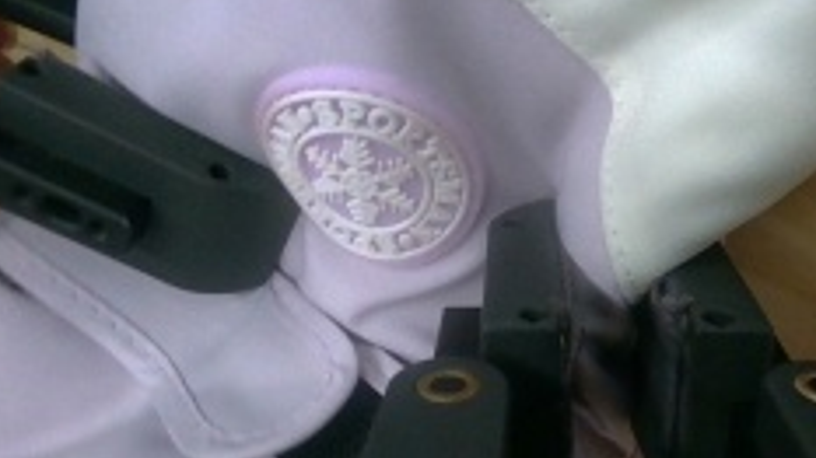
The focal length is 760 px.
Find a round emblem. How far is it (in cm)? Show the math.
Position in the image: (365, 162)
Opposite edges: (297, 95), (440, 239)
Size in pixels = √((440 - 297)² + (239 - 95)²) = 203 px
Actual size ≈ 2.4 cm
Depth = focal length × actual size / size in pixels = 760 × 2.4 / 203 = 9.0 cm
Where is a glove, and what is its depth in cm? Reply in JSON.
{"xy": [593, 12], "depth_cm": 7.6}
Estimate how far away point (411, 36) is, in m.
0.077
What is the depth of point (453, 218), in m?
0.092
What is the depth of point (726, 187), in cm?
8.1
